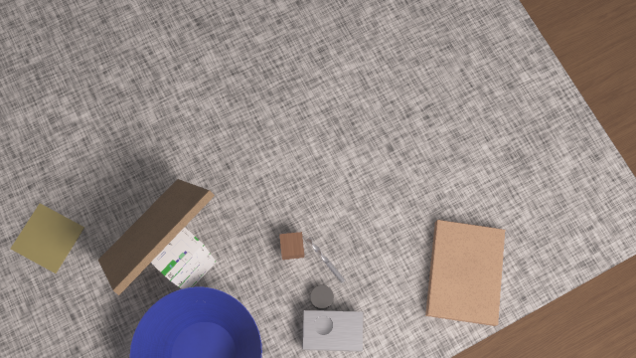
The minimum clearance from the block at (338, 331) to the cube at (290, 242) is 8.5 cm.
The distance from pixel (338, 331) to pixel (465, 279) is 21.5 cm.
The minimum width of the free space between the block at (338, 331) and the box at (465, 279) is 10.1 cm.
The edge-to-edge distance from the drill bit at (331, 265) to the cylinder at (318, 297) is 2.0 cm.
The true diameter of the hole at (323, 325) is 2.9 cm.
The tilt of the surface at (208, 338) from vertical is 90°.
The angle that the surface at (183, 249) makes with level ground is 0°.
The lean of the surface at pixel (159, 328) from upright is 27°.
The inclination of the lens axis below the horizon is 75°.
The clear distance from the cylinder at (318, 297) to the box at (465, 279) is 14.7 cm.
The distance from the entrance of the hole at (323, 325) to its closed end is 0.9 cm.
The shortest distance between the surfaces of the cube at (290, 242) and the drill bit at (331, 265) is 0.6 cm.
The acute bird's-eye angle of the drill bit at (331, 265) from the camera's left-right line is 51°.
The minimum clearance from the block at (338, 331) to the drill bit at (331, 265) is 4.5 cm.
